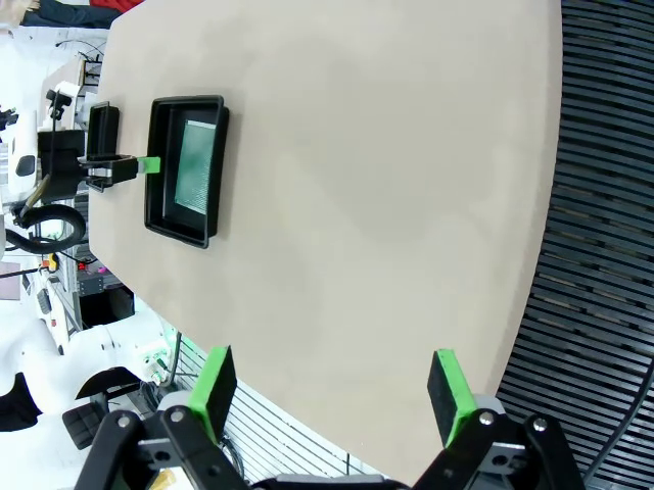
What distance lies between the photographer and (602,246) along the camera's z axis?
19.7cm

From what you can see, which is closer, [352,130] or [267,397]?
[352,130]

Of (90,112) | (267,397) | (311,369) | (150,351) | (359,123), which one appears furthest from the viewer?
(150,351)

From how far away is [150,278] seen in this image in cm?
60.3

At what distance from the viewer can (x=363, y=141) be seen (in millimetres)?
320

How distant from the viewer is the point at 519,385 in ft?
0.789

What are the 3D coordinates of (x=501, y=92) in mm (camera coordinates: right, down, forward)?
(135, -126, 240)

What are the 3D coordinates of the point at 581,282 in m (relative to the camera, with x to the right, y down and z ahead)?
(0.175, 0.019, 0.207)

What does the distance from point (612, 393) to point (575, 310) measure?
0.240 ft

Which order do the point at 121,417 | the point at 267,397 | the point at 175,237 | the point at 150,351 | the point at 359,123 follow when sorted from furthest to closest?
the point at 150,351, the point at 175,237, the point at 267,397, the point at 359,123, the point at 121,417

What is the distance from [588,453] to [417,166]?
28.1cm

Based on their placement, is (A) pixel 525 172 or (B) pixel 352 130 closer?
(A) pixel 525 172

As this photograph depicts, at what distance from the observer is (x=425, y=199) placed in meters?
0.294

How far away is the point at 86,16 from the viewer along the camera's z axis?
6.396ft

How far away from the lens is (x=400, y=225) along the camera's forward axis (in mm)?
311

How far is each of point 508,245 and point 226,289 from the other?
0.348 m

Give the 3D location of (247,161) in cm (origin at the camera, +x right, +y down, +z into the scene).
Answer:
(-9.3, -11.0, 41.3)

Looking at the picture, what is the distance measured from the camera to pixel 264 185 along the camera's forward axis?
0.401 meters

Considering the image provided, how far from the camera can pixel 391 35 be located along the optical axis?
284 millimetres

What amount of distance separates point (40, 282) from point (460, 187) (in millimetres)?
2611

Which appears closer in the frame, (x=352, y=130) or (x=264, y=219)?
(x=352, y=130)

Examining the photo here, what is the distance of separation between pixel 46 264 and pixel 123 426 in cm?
225.6

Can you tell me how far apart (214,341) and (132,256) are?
0.928 ft
